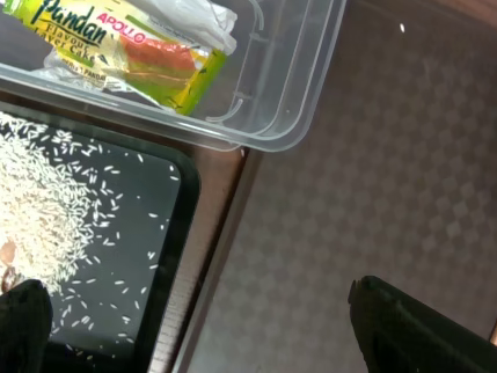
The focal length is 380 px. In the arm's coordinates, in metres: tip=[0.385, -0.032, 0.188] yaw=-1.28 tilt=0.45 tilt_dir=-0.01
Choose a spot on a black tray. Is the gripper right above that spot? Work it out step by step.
Black tray: at (162, 195)
Where the gripper would land: (160, 202)
Offset right in the picture ≈ 0.002 m
Offset up in the picture ≈ 0.006 m
Picture right, in the arm's axes = (cos(yaw), sin(yaw)) = (cos(-1.28), sin(-1.28)) = (0.287, -0.958)
Picture up, in the arm's axes = (-sin(yaw), cos(yaw)) = (0.958, 0.287)
Move = offset right × picture right + offset up × picture up = 0.002 × (0.287, -0.958) + 0.006 × (0.958, 0.287) = (0.006, 0.000) m
Goal = tip + move = (0.385, -0.032) + (0.006, 0.000) = (0.391, -0.032) m
Distance to move = √(0.006² + 0.000²) = 0.006 m
Lined up (within 0.02 m)? 0.006 < 0.02, so yes
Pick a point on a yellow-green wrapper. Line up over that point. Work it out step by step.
Yellow-green wrapper: at (114, 43)
Where the gripper would land: (160, 202)
Offset right in the picture ≈ -0.033 m
Offset up in the picture ≈ 0.110 m
Picture right, in the arm's axes = (cos(yaw), sin(yaw)) = (cos(-1.28), sin(-1.28)) = (0.287, -0.958)
Picture up, in the arm's axes = (-sin(yaw), cos(yaw)) = (0.958, 0.287)
Move = offset right × picture right + offset up × picture up = -0.033 × (0.287, -0.958) + 0.110 × (0.958, 0.287) = (0.096, 0.063) m
Goal = tip + move = (0.385, -0.032) + (0.096, 0.063) = (0.481, 0.031) m
Distance to move = √(0.096² + 0.063²) = 0.115 m
Lined up already (within 0.02 m)? 0.115 ≥ 0.02, so no
